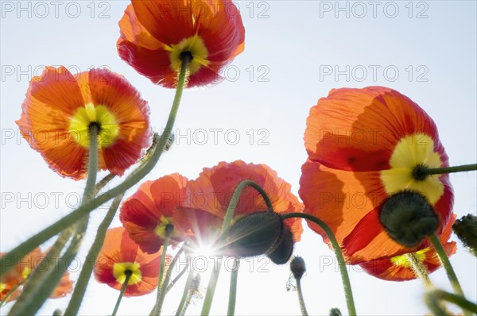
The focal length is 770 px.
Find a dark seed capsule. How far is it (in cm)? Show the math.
Location: (408, 218)
Endpoints: (385, 202), (431, 233)
Apparent size = √((431 − 385)² + (233 − 202)²) = 55 px
Actual size ≈ 2.1 cm
Depth = focal length × actual size / apparent size = 770 × 2.1 / 55 = 29.4 cm
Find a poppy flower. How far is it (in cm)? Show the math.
Location: (370, 167)
Endpoints: (369, 260), (370, 86)
Apparent size = √((370 − 369)² + (260 − 86)²) = 174 px
Actual size ≈ 8.1 cm
Depth = focal length × actual size / apparent size = 770 × 8.1 / 174 = 35.8 cm
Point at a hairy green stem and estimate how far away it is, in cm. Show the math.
Location: (420, 270)
Endpoints: (409, 253), (432, 287)
Apparent size = √((432 − 409)² + (287 − 253)²) = 41 px
Actual size ≈ 1.8 cm
Depth = focal length × actual size / apparent size = 770 × 1.8 / 41 = 33.8 cm
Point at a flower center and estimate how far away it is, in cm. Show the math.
Location: (409, 165)
Endpoints: (411, 135), (432, 204)
Apparent size = √((432 − 411)² + (204 − 135)²) = 72 px
Actual size ≈ 3.4 cm
Depth = focal length × actual size / apparent size = 770 × 3.4 / 72 = 36.4 cm
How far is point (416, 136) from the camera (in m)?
0.361
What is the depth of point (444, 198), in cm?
36.4
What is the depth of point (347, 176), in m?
0.371
